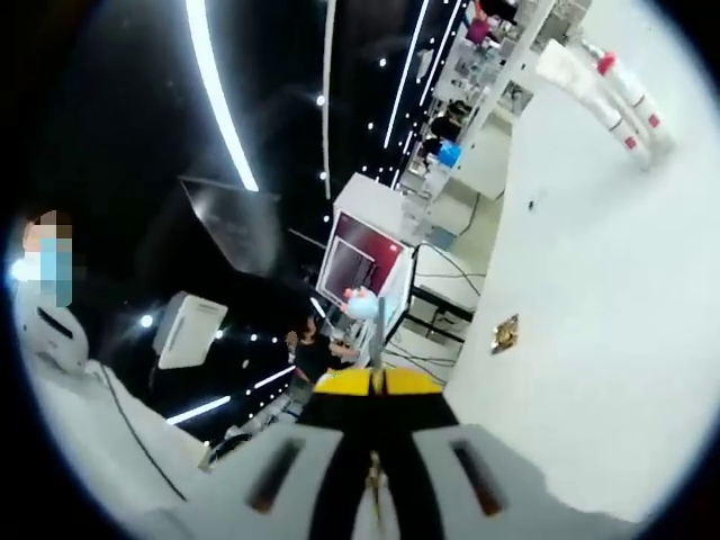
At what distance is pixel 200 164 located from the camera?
1709 mm

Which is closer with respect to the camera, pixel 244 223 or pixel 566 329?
pixel 566 329

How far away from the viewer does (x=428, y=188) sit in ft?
12.00

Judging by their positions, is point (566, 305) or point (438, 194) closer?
point (566, 305)

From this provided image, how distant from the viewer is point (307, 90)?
2410 mm

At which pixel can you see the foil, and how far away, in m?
(505, 333), 0.348 m

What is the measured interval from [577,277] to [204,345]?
349.3 cm

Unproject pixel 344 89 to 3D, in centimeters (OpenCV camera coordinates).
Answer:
(-50.2, -281.4, 303.2)

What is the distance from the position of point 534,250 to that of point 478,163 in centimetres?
262.3

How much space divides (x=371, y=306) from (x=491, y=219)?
2860 mm

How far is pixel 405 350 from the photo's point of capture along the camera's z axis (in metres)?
1.72

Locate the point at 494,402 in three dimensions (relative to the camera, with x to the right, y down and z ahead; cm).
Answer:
(17.5, 20.6, 27.3)

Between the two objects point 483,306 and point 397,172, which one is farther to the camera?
point 397,172

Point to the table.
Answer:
[606, 338]

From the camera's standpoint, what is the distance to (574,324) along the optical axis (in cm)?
20.4

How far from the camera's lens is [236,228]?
0.65 metres

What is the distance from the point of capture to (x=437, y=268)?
209.0 cm

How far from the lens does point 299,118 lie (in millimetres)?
2683

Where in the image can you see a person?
[45,327]

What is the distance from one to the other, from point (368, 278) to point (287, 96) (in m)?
2.75
